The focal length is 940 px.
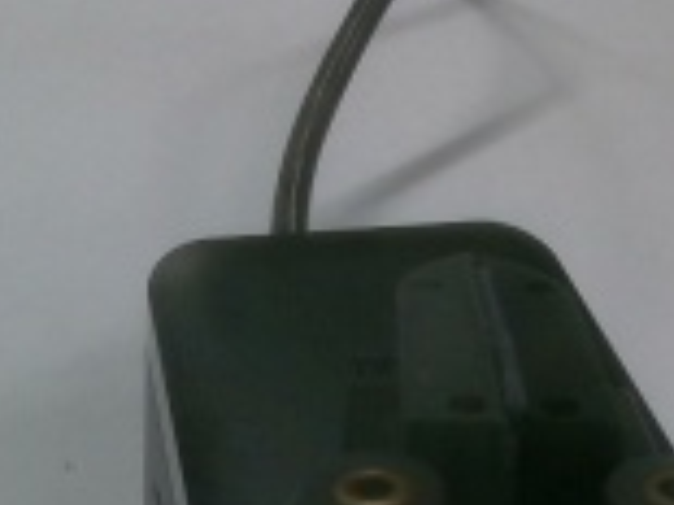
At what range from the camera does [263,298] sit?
0.108 metres

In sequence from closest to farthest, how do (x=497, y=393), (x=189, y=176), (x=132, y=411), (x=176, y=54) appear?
(x=497, y=393) < (x=132, y=411) < (x=189, y=176) < (x=176, y=54)

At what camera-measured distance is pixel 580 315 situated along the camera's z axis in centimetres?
9.4

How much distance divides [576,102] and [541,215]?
5.8 cm

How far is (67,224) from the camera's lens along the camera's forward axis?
21.0 cm

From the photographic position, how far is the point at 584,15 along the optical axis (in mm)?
321

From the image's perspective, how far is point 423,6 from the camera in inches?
12.10

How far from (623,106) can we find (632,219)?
0.178 ft

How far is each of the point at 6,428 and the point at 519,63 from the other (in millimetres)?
189

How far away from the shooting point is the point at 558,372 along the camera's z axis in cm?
8.4

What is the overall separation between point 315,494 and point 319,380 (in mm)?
25

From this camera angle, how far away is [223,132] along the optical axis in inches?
9.54

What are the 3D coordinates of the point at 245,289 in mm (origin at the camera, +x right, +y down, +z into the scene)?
(-10, 4, 110)

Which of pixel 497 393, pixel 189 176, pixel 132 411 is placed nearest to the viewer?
pixel 497 393

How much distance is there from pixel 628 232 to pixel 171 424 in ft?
0.562

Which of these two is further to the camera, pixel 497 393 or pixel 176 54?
pixel 176 54

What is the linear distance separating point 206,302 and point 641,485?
0.054m

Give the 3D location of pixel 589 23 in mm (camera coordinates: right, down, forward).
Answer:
(86, -77, 316)

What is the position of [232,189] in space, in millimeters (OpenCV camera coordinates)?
(-24, -15, 227)

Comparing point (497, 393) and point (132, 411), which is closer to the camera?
point (497, 393)

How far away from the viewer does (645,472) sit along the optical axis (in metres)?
0.073

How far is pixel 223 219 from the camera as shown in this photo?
0.218m

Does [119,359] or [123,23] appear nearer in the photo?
[119,359]
